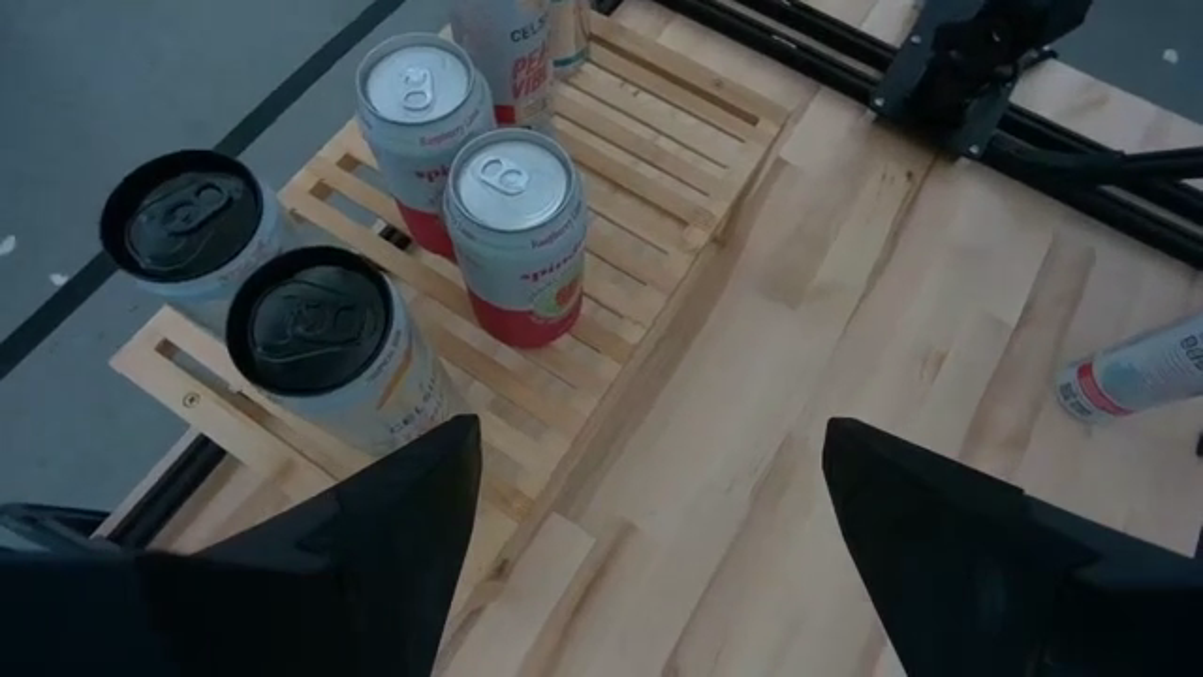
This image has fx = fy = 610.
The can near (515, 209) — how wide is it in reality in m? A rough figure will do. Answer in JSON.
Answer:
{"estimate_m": 0.06}
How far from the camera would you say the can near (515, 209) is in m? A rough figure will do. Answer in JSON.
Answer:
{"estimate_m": 0.26}
